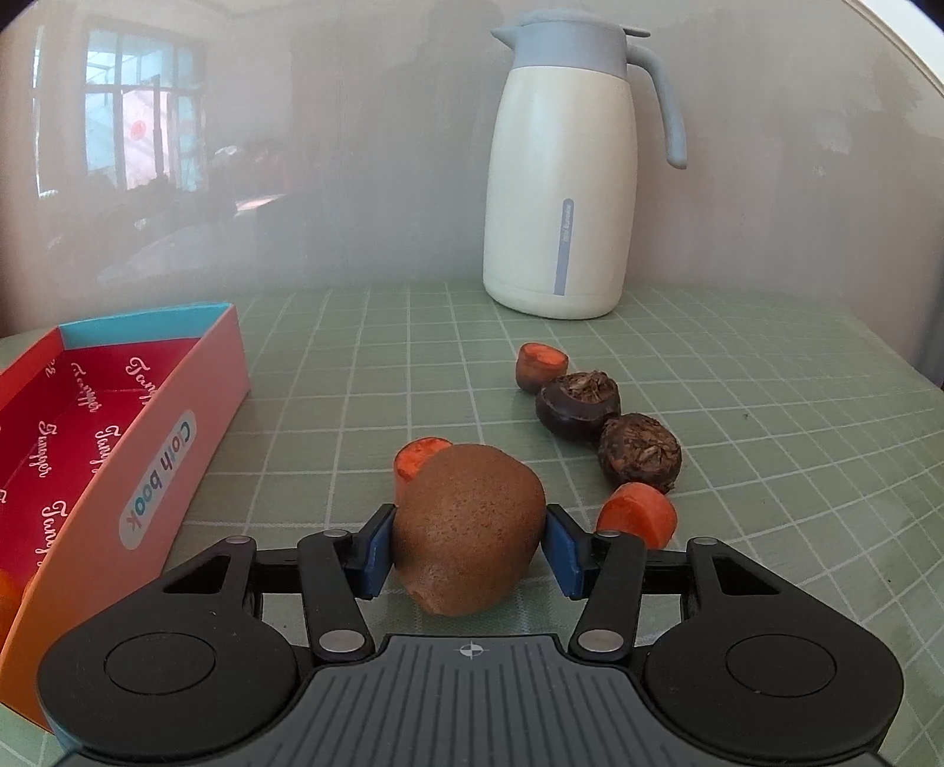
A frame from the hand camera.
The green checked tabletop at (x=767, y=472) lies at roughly 20.2 cm from the camera.
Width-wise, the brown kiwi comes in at 4.5 cm.
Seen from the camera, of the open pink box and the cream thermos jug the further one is the cream thermos jug.
